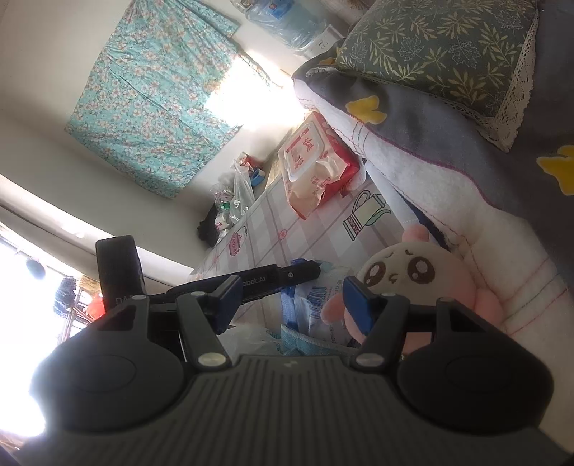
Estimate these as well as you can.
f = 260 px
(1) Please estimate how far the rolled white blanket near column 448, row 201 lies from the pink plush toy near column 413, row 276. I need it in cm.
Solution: 7.1 cm
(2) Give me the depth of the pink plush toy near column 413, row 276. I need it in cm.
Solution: 15.3 cm
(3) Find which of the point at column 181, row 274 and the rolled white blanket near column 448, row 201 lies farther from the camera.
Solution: the point at column 181, row 274
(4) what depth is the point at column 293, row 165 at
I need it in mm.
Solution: 420 mm
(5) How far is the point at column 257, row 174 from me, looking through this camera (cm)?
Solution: 187.4 cm
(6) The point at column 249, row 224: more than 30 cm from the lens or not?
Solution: yes
